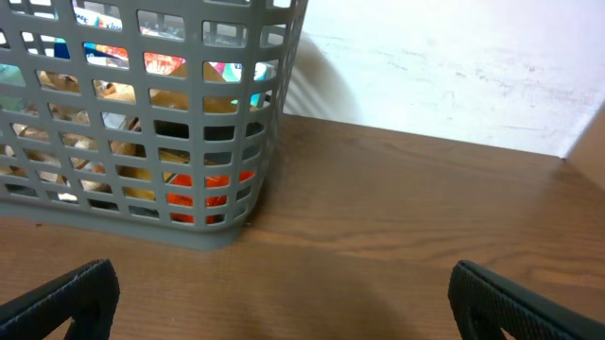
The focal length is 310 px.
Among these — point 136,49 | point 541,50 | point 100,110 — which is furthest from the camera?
point 541,50

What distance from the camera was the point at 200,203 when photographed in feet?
0.833

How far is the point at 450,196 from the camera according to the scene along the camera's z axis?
0.454 meters

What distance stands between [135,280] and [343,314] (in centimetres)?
18.5

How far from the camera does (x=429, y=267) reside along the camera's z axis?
1.086 feet

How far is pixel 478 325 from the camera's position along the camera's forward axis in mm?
82

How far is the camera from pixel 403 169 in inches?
19.76

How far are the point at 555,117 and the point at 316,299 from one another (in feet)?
2.050

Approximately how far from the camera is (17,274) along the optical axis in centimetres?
25.6

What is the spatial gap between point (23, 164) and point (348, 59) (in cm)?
48.9

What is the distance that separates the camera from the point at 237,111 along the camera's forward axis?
20.9 cm

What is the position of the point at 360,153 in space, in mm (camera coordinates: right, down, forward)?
(104, -26, 525)

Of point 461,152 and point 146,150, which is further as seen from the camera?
point 461,152

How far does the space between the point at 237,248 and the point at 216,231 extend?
3.4 centimetres

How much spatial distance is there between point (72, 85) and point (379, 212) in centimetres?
34.0

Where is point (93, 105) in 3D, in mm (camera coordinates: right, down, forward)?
(-136, -42, 200)

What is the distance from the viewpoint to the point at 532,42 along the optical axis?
532 millimetres

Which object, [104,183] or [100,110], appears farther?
[104,183]

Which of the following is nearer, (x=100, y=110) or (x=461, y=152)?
(x=100, y=110)

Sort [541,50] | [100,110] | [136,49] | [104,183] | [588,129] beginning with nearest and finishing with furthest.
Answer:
[136,49] < [100,110] < [104,183] < [541,50] < [588,129]

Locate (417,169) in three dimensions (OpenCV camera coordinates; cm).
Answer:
(19.5, 0.2, 50.9)

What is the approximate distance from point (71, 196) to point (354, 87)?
48.2 cm

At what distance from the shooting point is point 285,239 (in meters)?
0.335
